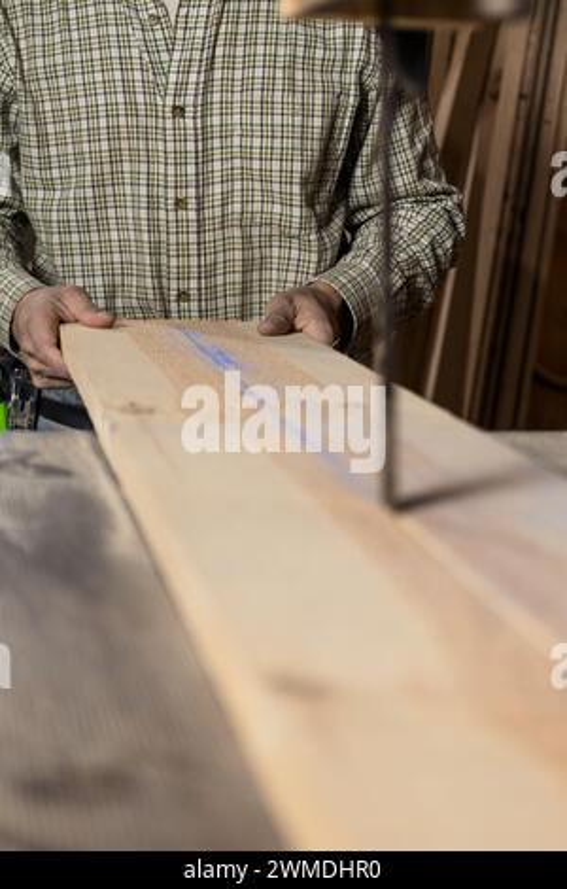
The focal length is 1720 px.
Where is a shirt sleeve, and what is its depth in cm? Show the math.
Location: (411, 209)
Endpoints: (361, 348), (377, 34)
Size in pixels = √((377 − 361)² + (348 − 34)²) = 314 px
Physical size ≈ 37.8 cm
Depth = focal length × physical size ÷ size in pixels = 1720 × 37.8 ÷ 314 = 207.1 cm
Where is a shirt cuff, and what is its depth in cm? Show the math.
Location: (356, 297)
Endpoints: (348, 263), (361, 333)
Size in pixels = √((361 − 348)² + (333 − 263)²) = 71 px
Physical size ≈ 8.1 cm
Depth = focal length × physical size ÷ size in pixels = 1720 × 8.1 ÷ 71 = 196.2 cm
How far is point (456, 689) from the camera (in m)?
1.06
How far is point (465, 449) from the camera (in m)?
1.34
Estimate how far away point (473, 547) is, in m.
1.19
